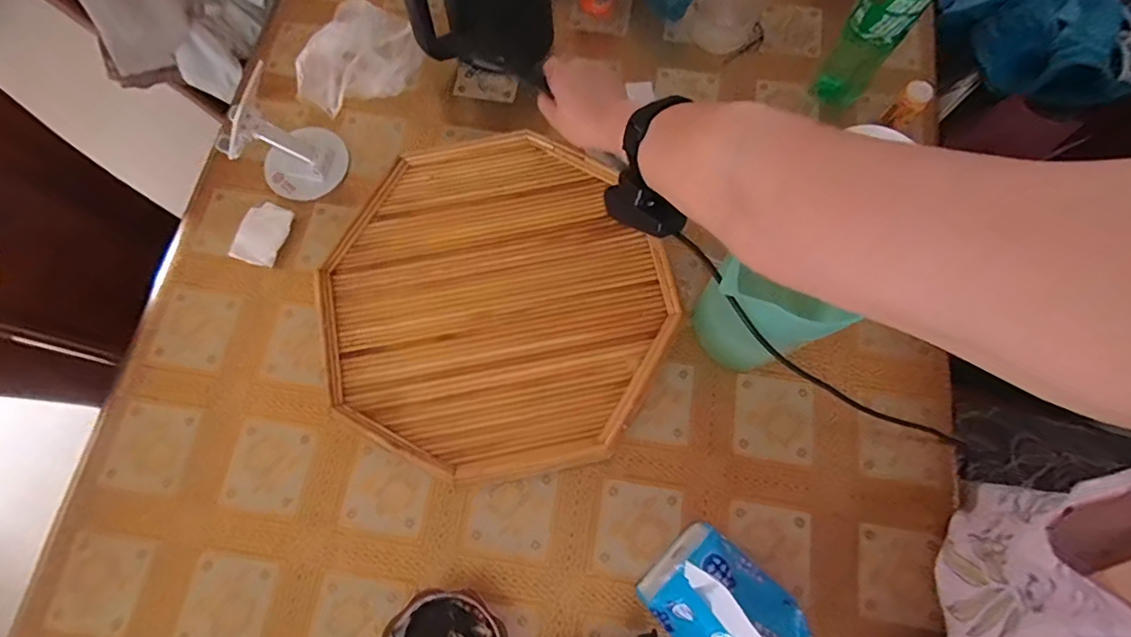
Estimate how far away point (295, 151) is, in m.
0.523
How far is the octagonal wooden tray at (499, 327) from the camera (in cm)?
54.3
